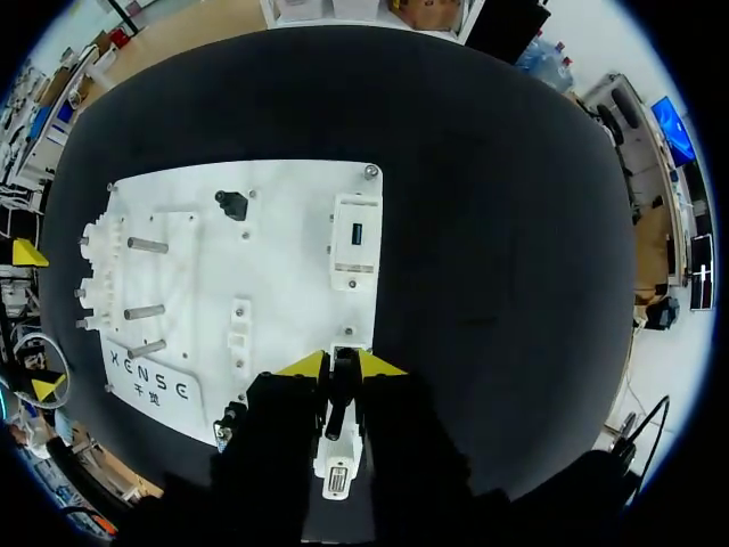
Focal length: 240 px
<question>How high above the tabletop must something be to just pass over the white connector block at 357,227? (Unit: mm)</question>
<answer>about 29 mm</answer>
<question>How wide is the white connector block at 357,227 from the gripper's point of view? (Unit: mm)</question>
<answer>about 27 mm</answer>
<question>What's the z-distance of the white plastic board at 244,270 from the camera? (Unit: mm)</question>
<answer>about 155 mm</answer>
